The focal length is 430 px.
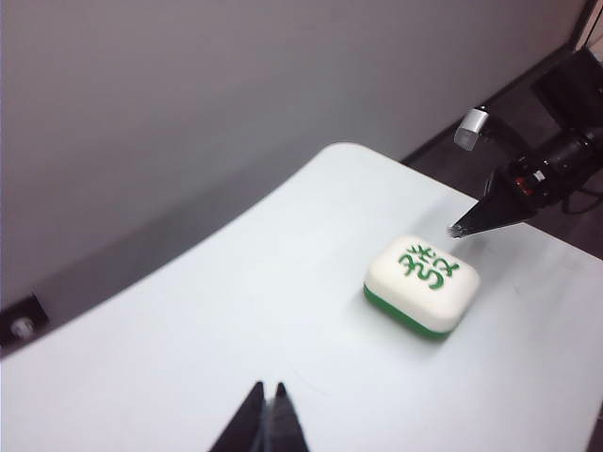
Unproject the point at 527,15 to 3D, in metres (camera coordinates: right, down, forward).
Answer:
(0.951, -0.927, 1.877)

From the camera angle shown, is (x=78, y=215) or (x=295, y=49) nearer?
(x=78, y=215)

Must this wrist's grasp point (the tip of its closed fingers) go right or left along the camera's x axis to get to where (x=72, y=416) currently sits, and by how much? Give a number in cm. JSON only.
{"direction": "left", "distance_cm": 19.6}

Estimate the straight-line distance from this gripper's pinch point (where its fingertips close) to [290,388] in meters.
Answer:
0.33

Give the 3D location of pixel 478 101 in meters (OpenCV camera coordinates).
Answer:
(0.784, -0.586, 1.998)

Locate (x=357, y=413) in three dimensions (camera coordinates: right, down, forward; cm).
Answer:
(4.3, 16.8, 38.6)

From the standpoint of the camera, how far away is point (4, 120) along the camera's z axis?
578mm

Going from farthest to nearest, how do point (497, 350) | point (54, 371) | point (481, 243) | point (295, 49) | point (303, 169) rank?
point (295, 49) > point (303, 169) > point (481, 243) > point (497, 350) > point (54, 371)

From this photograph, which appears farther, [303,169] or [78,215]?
[78,215]

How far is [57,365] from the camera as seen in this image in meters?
0.40

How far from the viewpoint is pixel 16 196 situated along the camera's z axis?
25.50 inches

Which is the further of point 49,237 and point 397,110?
point 397,110

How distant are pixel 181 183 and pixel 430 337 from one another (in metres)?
0.63

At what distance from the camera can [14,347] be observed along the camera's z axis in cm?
80.9

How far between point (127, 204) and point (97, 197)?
6.7 cm

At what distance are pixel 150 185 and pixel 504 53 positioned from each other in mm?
1735

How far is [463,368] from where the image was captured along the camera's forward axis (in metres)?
0.42

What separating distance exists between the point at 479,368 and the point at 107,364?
0.36 m

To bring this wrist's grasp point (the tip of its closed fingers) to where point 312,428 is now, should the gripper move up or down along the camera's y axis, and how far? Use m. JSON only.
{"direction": "down", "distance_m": 0.138}

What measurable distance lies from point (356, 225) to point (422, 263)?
0.15 metres

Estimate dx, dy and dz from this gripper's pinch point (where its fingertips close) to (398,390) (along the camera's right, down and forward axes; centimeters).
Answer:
(9.3, 11.6, 31.1)

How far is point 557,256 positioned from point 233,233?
41.5 centimetres

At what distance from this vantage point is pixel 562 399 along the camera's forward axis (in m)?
0.41

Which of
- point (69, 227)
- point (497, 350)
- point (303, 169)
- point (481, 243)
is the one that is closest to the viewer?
point (497, 350)

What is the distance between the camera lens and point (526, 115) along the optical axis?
2.21 meters

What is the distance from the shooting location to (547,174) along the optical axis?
423 mm

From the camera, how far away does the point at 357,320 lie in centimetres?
46.2
